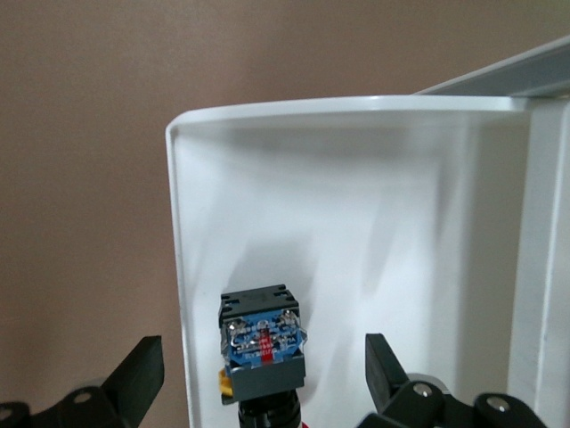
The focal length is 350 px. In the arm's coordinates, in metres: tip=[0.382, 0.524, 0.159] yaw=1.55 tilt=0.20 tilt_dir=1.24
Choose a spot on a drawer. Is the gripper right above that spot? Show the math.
Drawer: at (356, 224)
Going straight down, the gripper lands at: (264, 341)
Error right in the image ≈ 0.049 m
Error up in the image ≈ 0.052 m
Image right, in the arm's axes = (cos(yaw), sin(yaw)) = (cos(1.55), sin(1.55)) = (0.021, 1.000)
Image up, in the arm's axes = (-sin(yaw), cos(yaw)) = (-1.000, 0.021)
Move = error right × image right + error up × image up = 0.049 × (0.021, 1.000) + 0.052 × (-1.000, 0.021) = (-0.051, 0.050) m
New position = tip + move = (0.382, 0.524) + (-0.051, 0.050) = (0.331, 0.574) m
Length of the move = √((-0.051)² + 0.050²) = 0.071 m
Lined up (within 0.02 m)? 0.071 ≥ 0.02, so no
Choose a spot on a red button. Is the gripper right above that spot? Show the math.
Red button: at (264, 349)
Going straight down, the gripper lands at: (264, 341)
Error right in the image ≈ -0.003 m
Error up in the image ≈ 0.010 m, after correcting for the viewing angle (in raw pixels, the point is below the landing spot)
Image right, in the arm's axes = (cos(yaw), sin(yaw)) = (cos(1.55), sin(1.55)) = (0.021, 1.000)
Image up, in the arm's axes = (-sin(yaw), cos(yaw)) = (-1.000, 0.021)
Move = error right × image right + error up × image up = -0.003 × (0.021, 1.000) + 0.010 × (-1.000, 0.021) = (-0.010, -0.003) m
New position = tip + move = (0.382, 0.524) + (-0.010, -0.003) = (0.372, 0.521) m
Length of the move = √((-0.010)² + (-0.003)²) = 0.010 m
Lined up (within 0.02 m)? 0.010 < 0.02, so yes
